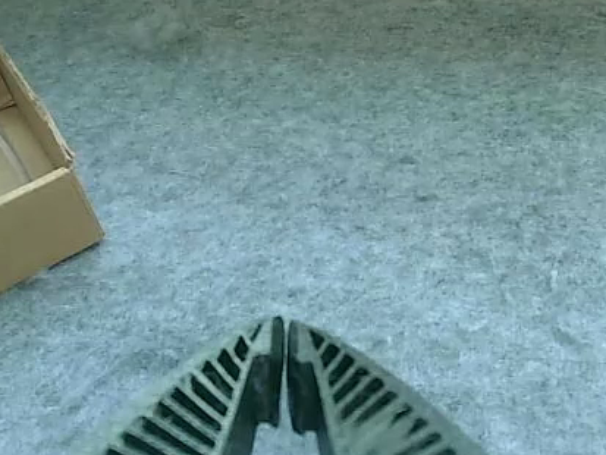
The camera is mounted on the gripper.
I need the actual distance from the surface at (398, 135) to the surface at (440, 320), not the on-screen one. In cm, please. No need to be exact.
Answer:
11 cm
I need the actual distance from the surface at (417, 129) to the surface at (345, 314), not the on-screen one. In cm, please. No need to be exact.
Answer:
11 cm
I need the actual distance from the surface at (329, 355) to the surface at (495, 328), not the on-screen one. In cm, please. No need to be exact.
Answer:
13 cm
Give me the range from the camera to the surface at (74, 369). In cm, please. No need to be exact.
Answer:
25 cm
Checking: how far is the surface at (398, 135) from my camera right now? In cm, please. No need to be exact.
Answer:
32 cm
Give the depth of the surface at (345, 314) relative to the camera. In cm, please. No need to be exact.
Answer:
25 cm
